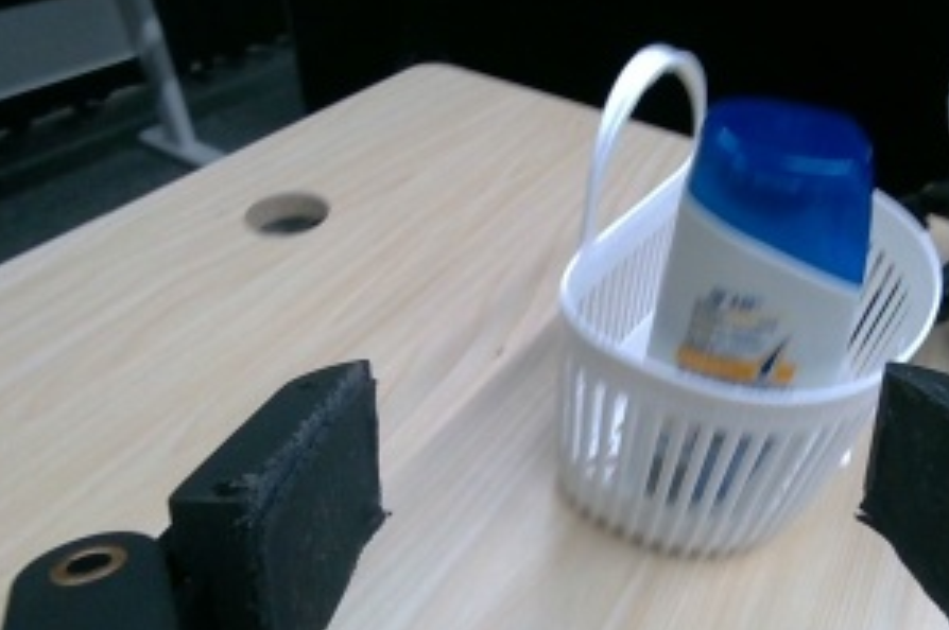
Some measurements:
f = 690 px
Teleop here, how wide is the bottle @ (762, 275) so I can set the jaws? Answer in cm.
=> 5.0 centimetres.
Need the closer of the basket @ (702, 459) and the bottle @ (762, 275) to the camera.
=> The bottle.
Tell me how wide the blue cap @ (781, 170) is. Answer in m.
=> 0.044 metres.
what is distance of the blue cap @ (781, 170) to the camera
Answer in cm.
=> 16.1 centimetres.
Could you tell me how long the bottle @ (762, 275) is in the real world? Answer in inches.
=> 3.1 inches.
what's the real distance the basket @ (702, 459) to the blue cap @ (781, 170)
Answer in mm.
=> 99 millimetres.
